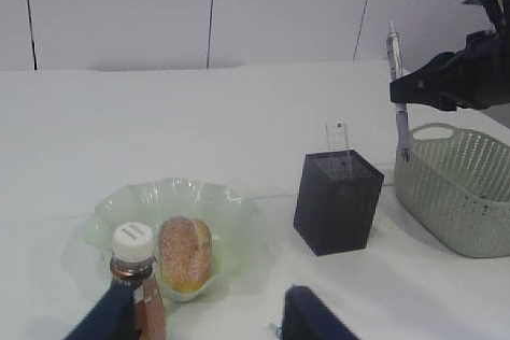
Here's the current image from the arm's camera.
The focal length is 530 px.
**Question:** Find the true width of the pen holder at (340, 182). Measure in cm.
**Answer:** The pen holder at (340, 182): about 9.4 centimeters.

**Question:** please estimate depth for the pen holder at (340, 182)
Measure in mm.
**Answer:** 620 millimeters, roughly.

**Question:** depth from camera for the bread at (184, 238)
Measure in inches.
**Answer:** Roughly 22.9 inches.

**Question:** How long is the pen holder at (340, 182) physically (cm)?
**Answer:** 13.7 centimeters, roughly.

